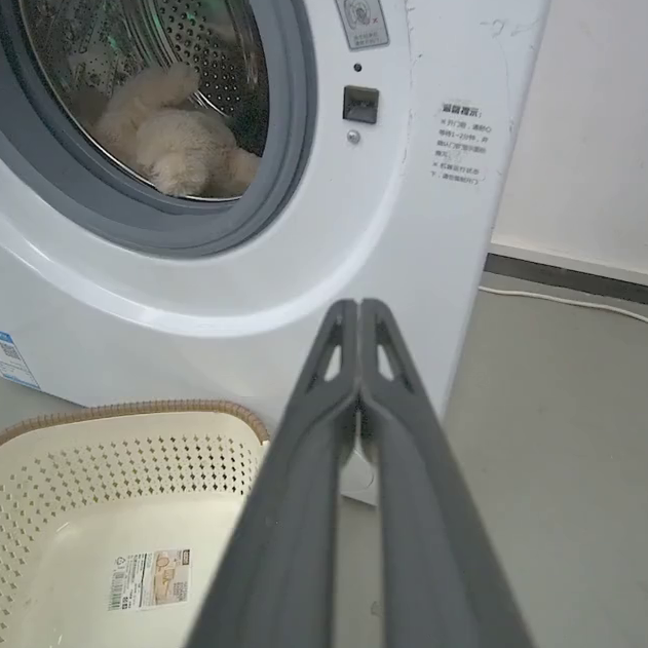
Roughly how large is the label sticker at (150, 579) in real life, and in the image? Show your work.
Actual size ≈ 8.8 cm
Opposite edges: (111, 581), (189, 578)
Apparent size = √((189 − 111)² + (581 − 578)²) = 78 px
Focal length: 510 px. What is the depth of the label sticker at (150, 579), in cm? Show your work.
Distance from the camera = focal length × actual size ÷ apparent size = 510 × 8.8 ÷ 78 = 57.5 cm
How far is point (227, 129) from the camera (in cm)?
64.0
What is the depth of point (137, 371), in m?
0.60
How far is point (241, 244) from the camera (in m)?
0.46
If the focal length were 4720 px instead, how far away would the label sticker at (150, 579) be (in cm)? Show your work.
Distance from the camera = focal length × actual size ÷ apparent size = 4720 × 8.8 ÷ 78 = 532.5 cm
